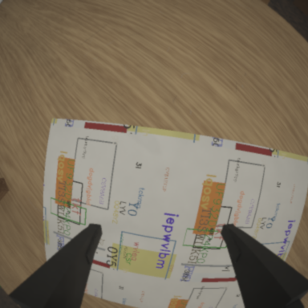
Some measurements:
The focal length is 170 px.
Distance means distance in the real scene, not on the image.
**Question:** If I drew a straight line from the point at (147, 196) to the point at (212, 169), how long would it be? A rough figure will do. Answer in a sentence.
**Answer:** The real-world distance between the point at (147, 196) and the point at (212, 169) is approximately 6 cm.

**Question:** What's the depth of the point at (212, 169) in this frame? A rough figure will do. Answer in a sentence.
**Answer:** From where the picture was taken, the point at (212, 169) is about 14 cm away.

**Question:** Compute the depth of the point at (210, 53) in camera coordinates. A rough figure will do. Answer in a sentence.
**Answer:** The point at (210, 53) appears at a camera distance of 14 cm.

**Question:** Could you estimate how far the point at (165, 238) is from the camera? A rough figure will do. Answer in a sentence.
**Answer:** The depth of the point at (165, 238) is 14 cm.

